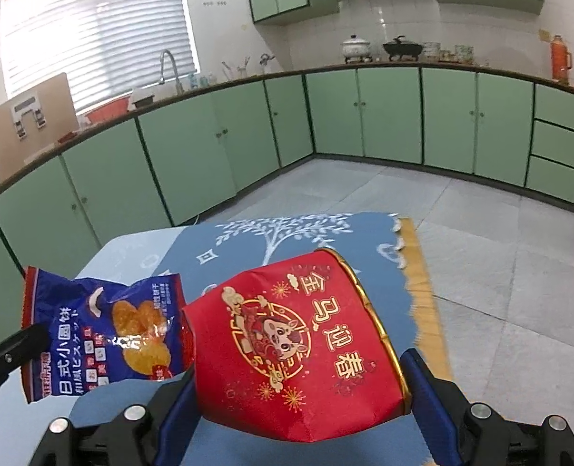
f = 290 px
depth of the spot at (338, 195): 1.70 m
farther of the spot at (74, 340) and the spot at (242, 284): The spot at (74, 340)
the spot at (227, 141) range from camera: 1.72 m
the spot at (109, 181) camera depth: 1.25 m
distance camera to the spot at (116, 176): 1.27 m
